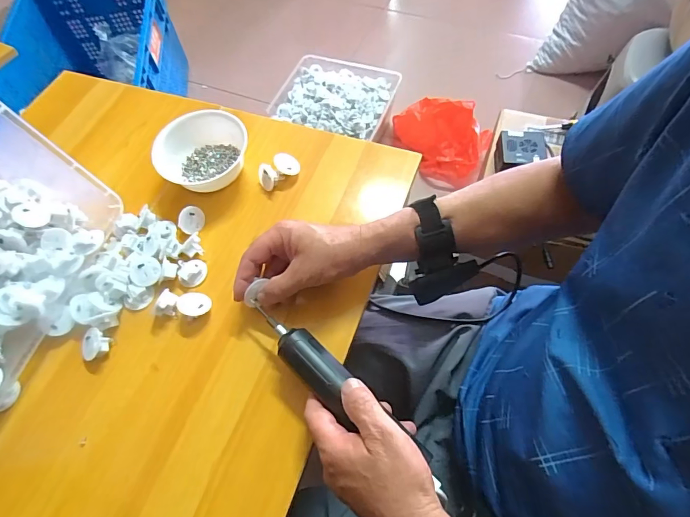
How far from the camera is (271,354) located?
0.42m

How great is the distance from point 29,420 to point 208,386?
0.17m

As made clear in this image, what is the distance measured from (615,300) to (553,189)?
15.8 cm

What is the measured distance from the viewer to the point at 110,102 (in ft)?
1.99

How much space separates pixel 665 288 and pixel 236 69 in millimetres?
1764

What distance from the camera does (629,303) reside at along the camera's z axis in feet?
0.82

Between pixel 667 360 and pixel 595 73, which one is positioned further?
pixel 595 73

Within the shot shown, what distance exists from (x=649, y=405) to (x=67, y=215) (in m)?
0.56

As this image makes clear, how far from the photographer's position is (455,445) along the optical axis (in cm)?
43.0

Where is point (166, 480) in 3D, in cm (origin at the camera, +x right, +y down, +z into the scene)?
(-16.3, 20.4, 37.5)

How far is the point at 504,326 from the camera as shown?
1.468ft

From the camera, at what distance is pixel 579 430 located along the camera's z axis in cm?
27.4

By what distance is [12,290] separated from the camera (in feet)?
1.38

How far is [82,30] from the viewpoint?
3.811ft

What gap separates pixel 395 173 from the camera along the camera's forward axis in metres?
0.53

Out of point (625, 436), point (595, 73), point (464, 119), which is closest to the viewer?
point (625, 436)

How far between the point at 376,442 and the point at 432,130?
94.0 centimetres

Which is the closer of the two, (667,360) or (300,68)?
(667,360)

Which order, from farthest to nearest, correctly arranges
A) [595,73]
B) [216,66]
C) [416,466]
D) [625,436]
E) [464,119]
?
1. [216,66]
2. [595,73]
3. [464,119]
4. [416,466]
5. [625,436]

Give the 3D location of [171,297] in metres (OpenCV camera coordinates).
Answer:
(-0.184, 0.042, 0.434)

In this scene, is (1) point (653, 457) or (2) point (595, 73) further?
(2) point (595, 73)

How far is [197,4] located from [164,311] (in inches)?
60.73

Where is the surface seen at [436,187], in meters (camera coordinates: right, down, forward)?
(0.245, -0.191, 1.100)
